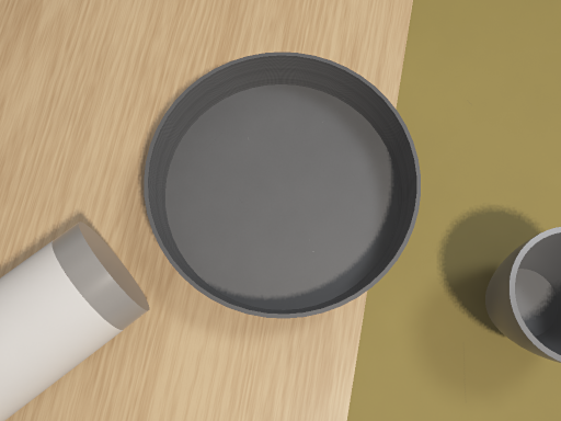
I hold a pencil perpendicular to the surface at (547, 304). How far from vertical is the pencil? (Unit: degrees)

0°

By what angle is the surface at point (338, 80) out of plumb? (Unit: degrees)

7°

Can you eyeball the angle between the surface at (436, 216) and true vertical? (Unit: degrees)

90°

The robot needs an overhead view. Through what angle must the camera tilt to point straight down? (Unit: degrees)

13°

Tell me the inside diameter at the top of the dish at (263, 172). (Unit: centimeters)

13.9 centimetres

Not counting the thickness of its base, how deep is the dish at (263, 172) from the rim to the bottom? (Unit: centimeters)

2.8 centimetres

